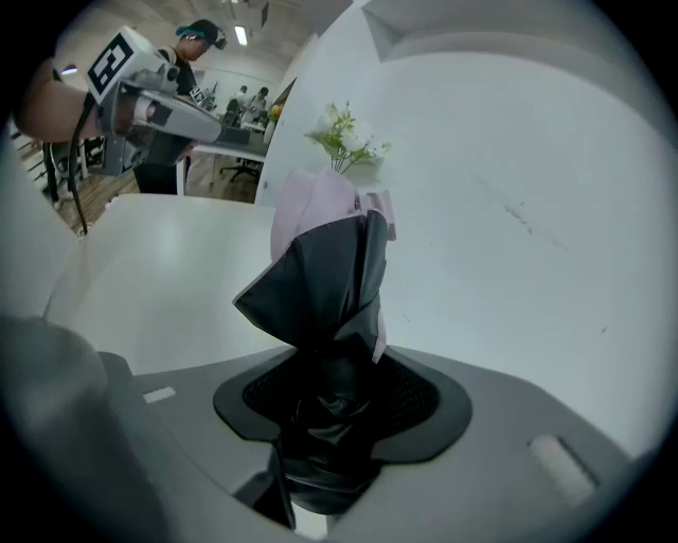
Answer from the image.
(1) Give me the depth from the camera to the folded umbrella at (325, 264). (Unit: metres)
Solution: The distance from the camera to the folded umbrella at (325, 264) is 0.094 m.
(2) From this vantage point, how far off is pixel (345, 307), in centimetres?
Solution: Pixel (345, 307) lies at roughly 9.4 cm from the camera.
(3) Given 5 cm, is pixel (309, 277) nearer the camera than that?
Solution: no
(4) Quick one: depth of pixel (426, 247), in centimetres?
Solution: From the viewpoint of this photo, pixel (426, 247) is 23.9 cm away.
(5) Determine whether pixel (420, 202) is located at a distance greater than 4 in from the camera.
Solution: yes
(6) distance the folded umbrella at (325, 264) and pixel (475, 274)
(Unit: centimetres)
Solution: The direct distance between the folded umbrella at (325, 264) and pixel (475, 274) works out to 20.7 cm.
